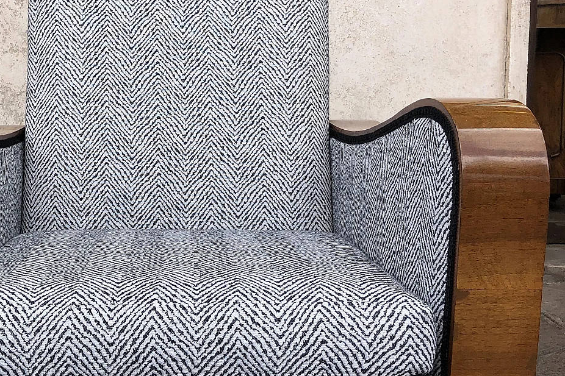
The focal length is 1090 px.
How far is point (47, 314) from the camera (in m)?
1.123
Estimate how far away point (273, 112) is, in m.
1.660
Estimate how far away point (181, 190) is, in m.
1.642
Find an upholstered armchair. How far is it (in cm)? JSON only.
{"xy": [176, 322], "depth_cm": 112.4}
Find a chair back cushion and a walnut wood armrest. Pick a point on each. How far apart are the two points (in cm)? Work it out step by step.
Chair back cushion: at (177, 100), depth ≈ 166.6 cm
Walnut wood armrest: at (487, 342), depth ≈ 112.8 cm
Gap across the image ≈ 46.7 cm
Depth gap = 166.6 - 112.8 = 53.8 cm
Distance = sqrt(gap across the image^2 + depth gap^2) = sqrt(46.7^2 + 53.8^2) = 71.2 cm
